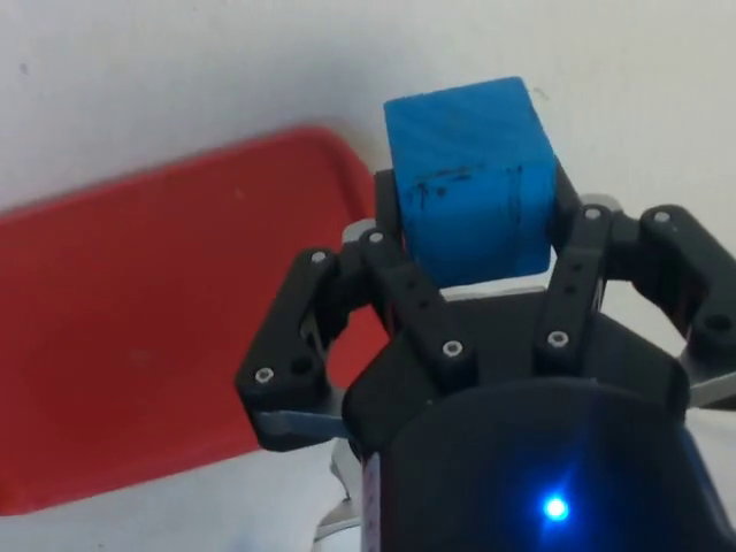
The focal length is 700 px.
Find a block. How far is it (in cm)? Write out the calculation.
Location: (472, 150)
Endpoints: (462, 87), (492, 279)
Size in the image = sqrt((492 - 462)^2 + (279 - 87)^2) = 194 px
Real size ≈ 5.9 cm
Distance from the camera = focal length * real size / size in the image = 700 * 5.9 / 194 = 21.3 cm
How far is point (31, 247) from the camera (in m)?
0.40
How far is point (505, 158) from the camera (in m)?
0.19
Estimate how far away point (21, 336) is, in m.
0.44
